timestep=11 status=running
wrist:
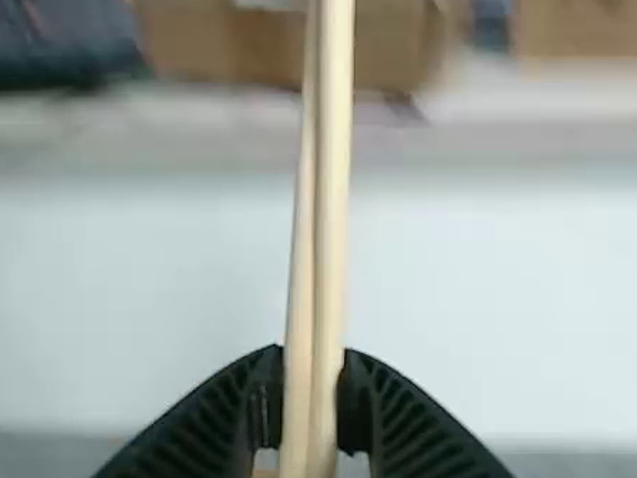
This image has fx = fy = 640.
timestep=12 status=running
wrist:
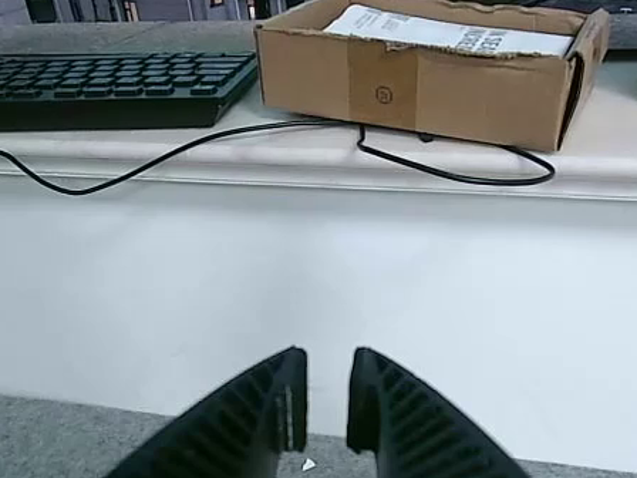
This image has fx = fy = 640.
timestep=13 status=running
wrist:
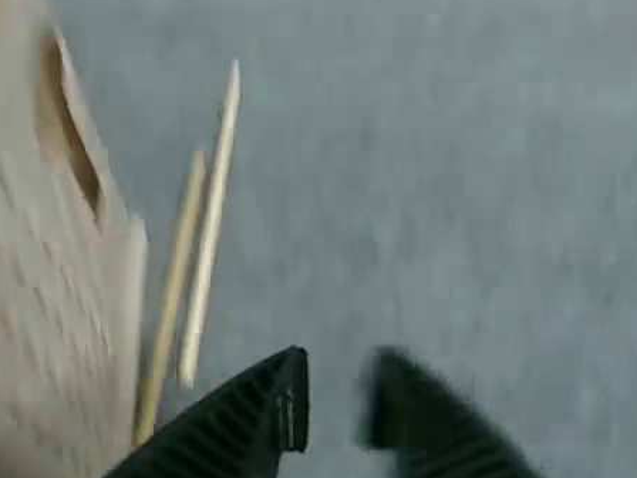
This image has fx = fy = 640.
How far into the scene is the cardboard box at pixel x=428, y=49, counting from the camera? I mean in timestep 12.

32.8 cm

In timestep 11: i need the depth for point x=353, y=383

11.4 cm

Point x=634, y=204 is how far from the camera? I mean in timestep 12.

36.2 cm

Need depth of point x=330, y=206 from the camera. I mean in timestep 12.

41.8 cm

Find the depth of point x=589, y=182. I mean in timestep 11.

39.6 cm

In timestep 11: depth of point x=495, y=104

34.8 cm

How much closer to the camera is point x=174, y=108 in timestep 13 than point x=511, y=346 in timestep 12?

8.9 cm

